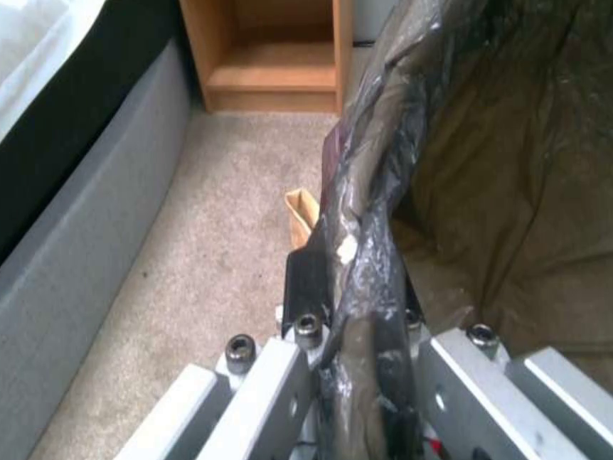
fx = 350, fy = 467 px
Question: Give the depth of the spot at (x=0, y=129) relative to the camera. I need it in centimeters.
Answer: Close to 38.7 cm.

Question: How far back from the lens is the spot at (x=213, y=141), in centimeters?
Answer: 95.7 cm or so.

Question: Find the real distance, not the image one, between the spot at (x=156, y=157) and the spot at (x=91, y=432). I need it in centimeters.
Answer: About 41.9 cm.

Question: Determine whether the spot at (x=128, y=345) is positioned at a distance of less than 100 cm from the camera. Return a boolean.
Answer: true

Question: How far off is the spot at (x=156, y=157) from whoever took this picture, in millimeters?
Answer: Close to 756 mm.

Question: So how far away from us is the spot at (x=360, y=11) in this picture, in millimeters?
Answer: Roughly 1128 mm.

